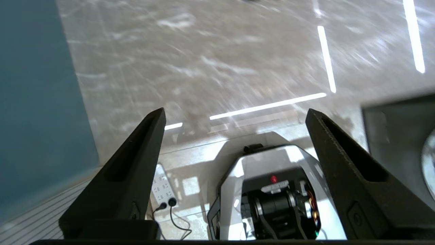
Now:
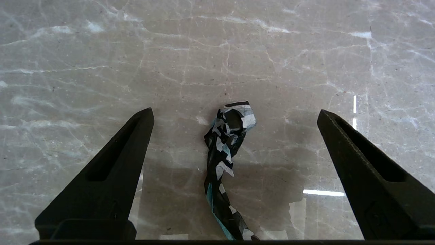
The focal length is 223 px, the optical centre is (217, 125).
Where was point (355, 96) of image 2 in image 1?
out of view
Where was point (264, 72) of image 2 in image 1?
out of view
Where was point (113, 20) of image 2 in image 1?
out of view
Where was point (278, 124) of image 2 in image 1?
out of view
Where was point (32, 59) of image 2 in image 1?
out of view
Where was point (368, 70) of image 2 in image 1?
out of view
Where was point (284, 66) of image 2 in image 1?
out of view
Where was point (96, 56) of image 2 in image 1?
out of view
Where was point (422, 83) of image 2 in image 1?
out of view
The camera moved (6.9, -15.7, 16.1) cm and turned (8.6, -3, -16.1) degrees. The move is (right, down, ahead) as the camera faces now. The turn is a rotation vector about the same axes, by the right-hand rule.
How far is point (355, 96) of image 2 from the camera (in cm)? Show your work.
In image 1: out of view, so can't triangulate
Depth ≈ 13.2 cm
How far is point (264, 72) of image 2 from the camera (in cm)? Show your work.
In image 1: out of view, so can't triangulate
Depth ≈ 12.9 cm
